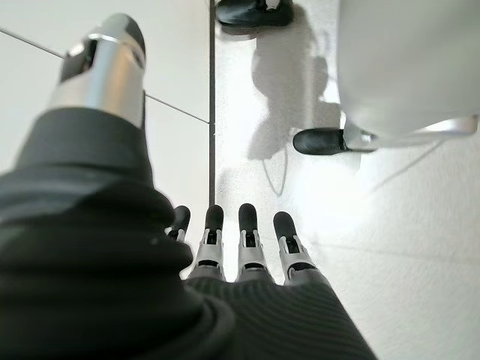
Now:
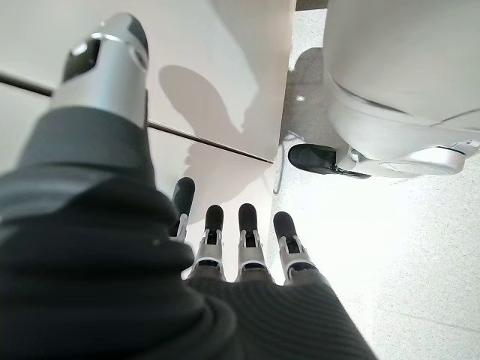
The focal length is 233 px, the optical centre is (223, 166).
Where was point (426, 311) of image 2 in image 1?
[358, 244]
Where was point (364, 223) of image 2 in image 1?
[297, 173]
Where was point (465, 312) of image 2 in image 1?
[392, 240]
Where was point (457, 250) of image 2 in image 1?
[377, 185]
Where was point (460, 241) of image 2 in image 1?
[379, 177]
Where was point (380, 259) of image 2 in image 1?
[314, 202]
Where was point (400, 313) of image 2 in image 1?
[336, 249]
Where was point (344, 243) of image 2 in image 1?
[283, 193]
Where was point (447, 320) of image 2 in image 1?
[378, 250]
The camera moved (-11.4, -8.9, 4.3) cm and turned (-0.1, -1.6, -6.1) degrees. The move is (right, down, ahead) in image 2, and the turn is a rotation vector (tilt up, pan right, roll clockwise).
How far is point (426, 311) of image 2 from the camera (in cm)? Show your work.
Match in image 1: (358, 244)
Lens distortion: too large to triangulate
Estimated depth ≈ 49.4 cm
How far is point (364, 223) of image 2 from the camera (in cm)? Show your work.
Match in image 1: (297, 173)
Lens distortion: too large to triangulate
Estimated depth ≈ 52.2 cm
